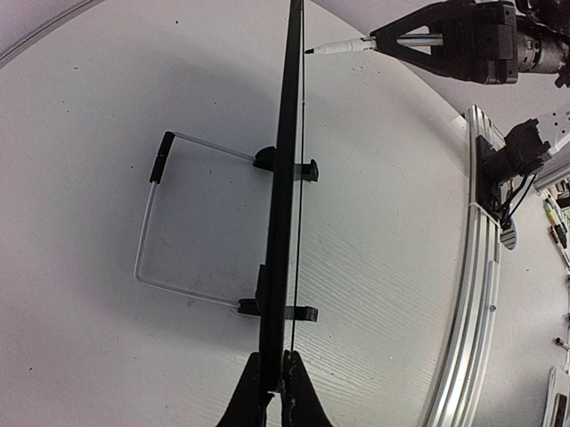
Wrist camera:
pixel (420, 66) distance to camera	199 millimeters
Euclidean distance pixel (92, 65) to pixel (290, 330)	387 millimeters
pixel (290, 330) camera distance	275 millimeters
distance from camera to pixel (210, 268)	272 millimeters
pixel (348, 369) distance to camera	280 millimeters
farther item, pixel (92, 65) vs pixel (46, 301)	Pixel (92, 65)
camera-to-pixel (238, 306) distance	267 millimeters
